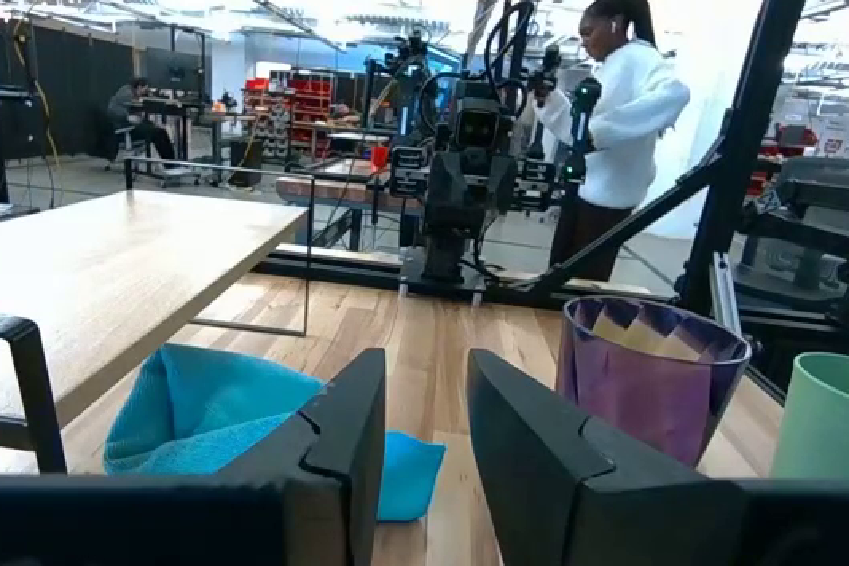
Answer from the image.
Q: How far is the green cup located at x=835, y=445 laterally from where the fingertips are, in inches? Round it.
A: 10 inches to the right
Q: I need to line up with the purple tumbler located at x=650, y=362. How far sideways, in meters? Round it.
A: 0.11 meters to the right
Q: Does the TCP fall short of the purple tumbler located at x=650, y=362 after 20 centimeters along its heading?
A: No
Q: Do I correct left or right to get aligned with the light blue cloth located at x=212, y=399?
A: Left
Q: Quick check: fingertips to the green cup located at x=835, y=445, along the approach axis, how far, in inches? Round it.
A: 6 inches
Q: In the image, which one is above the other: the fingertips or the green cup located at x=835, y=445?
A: The fingertips
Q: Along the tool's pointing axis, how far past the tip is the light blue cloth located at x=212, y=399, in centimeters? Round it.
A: 23 centimeters
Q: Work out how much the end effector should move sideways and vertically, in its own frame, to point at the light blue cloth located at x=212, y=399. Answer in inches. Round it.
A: 6 inches to the left, then 6 inches down
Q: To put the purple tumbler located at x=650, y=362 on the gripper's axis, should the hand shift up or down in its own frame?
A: Down
